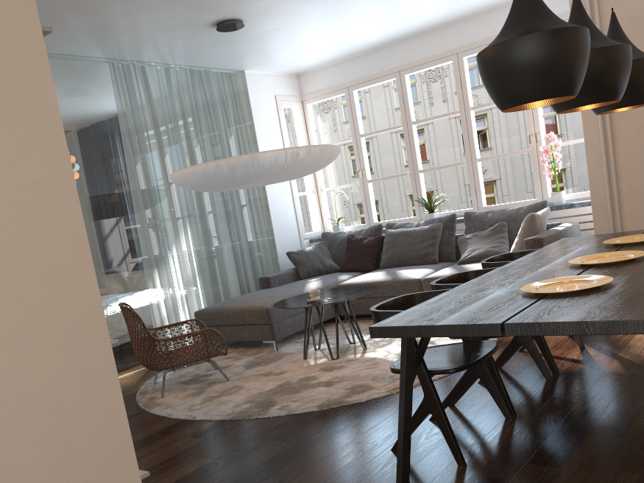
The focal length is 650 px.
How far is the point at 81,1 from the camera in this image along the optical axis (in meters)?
4.52

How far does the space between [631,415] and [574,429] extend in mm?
289

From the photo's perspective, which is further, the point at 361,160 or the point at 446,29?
the point at 361,160

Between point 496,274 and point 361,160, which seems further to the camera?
point 361,160

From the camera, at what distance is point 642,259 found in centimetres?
303

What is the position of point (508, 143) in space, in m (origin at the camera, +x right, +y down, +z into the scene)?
(17.15, -8.94, 60.94)

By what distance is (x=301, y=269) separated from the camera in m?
7.08

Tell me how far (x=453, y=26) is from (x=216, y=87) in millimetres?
2531

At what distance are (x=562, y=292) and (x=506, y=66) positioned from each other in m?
0.88

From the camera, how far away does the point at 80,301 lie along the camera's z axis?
0.93 m

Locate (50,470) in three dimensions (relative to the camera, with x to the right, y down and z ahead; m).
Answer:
(-0.37, 0.31, 0.86)

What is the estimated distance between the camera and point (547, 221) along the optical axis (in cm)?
564

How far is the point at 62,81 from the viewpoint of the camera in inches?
220

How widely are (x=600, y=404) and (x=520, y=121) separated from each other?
198 ft

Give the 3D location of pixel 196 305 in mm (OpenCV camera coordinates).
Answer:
(-1249, 643, 6454)

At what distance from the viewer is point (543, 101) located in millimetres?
2708

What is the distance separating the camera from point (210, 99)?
22.7 ft

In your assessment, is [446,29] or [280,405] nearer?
[280,405]

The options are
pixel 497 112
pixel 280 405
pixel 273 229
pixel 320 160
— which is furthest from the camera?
pixel 497 112

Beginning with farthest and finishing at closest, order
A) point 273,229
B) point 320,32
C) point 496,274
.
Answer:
point 273,229 > point 320,32 > point 496,274

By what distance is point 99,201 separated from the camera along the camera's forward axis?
18.8 ft

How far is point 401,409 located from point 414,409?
3.19 feet

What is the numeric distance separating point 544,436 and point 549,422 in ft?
0.59
